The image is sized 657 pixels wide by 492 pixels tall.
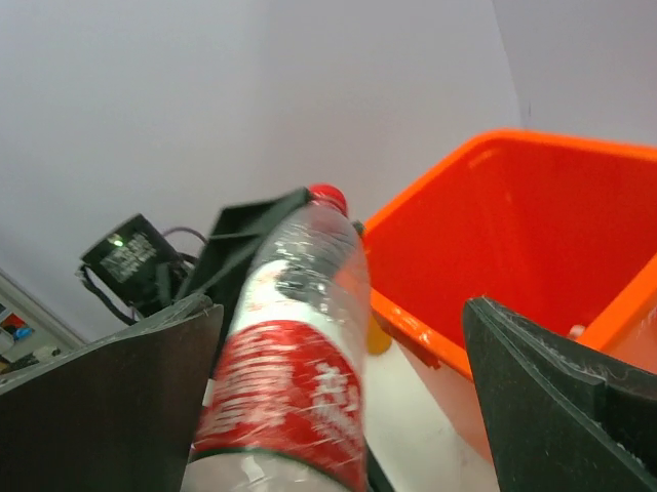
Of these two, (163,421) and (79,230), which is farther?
(79,230)

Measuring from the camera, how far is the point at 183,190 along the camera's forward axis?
0.801 m

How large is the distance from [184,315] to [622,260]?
53.3cm

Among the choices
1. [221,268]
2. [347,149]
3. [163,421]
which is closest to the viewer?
[163,421]

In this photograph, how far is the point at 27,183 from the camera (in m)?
0.706

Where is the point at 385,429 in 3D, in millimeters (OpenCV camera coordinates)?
(97, 311, 747)

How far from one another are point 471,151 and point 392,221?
14.3 centimetres

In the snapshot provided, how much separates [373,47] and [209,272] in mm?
688

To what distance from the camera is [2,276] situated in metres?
0.717

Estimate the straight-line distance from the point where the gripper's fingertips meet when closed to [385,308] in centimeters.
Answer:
27.9

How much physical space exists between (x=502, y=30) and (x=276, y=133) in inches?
20.57

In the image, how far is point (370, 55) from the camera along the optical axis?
0.828 metres

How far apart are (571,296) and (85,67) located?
0.788m

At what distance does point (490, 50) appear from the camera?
3.018 feet

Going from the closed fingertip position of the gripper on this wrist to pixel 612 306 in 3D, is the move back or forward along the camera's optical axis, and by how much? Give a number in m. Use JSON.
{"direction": "forward", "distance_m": 0.161}

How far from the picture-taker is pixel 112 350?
0.092 meters

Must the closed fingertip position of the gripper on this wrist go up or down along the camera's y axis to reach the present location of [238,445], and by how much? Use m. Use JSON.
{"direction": "down", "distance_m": 0.037}

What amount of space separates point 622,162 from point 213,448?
0.467 m

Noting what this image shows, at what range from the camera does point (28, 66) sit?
651 mm

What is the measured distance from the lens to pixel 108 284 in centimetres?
34.3

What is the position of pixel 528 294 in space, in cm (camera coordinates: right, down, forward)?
(31.3, 7.6, 68.1)

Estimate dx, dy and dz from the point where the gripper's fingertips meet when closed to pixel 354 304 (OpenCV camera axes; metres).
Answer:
(0.008, 0.008, 0.050)

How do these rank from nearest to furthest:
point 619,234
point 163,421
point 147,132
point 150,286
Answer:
point 163,421, point 150,286, point 619,234, point 147,132

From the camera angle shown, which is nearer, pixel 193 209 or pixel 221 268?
pixel 221 268

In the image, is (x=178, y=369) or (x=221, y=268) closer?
(x=178, y=369)

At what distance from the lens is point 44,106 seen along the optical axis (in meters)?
0.676

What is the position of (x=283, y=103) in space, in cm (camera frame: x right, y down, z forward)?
(-7.9, -25.7, 80.4)
